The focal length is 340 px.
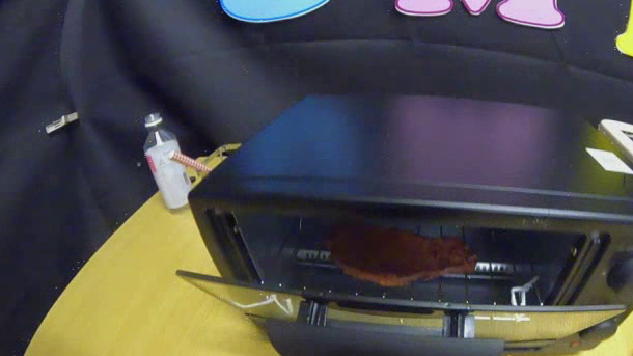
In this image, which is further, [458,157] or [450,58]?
[450,58]

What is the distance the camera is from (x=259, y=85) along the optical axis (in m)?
0.79

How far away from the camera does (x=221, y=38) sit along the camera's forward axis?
741 mm

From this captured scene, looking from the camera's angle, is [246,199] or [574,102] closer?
[246,199]

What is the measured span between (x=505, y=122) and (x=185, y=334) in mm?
383

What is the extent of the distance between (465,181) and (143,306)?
1.240 feet

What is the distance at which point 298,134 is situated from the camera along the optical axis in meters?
0.26

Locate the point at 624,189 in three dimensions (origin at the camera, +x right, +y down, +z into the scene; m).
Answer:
(0.182, -0.001, 0.144)

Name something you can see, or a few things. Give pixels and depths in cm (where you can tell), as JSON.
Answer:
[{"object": "food", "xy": [398, 255]}, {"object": "toaster oven", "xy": [439, 206], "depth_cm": 15.0}]

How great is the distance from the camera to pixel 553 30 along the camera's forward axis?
568mm

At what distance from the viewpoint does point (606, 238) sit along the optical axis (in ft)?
0.42

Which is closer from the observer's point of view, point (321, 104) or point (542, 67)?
point (321, 104)

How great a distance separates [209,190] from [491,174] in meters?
0.16

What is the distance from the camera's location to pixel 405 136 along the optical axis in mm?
232

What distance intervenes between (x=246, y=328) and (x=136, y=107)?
0.77m

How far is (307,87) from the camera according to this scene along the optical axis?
0.78m

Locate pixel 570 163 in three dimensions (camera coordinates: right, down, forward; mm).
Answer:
(161, -18, 177)

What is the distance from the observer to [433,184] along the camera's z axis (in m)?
0.17
